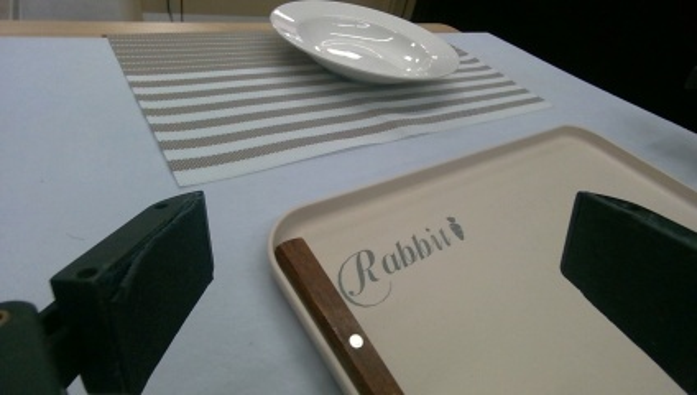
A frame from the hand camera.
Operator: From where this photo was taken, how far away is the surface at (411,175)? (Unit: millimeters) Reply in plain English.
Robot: It's about 256 millimeters away.
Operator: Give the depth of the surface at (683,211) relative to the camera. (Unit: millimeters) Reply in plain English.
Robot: I'd say 313 millimeters.
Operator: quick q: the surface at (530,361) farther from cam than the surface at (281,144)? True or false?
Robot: false
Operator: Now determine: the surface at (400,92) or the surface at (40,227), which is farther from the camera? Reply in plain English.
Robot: The surface at (400,92) is further away.
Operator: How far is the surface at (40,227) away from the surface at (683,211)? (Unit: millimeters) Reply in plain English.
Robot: Roughly 470 millimeters in a straight line.
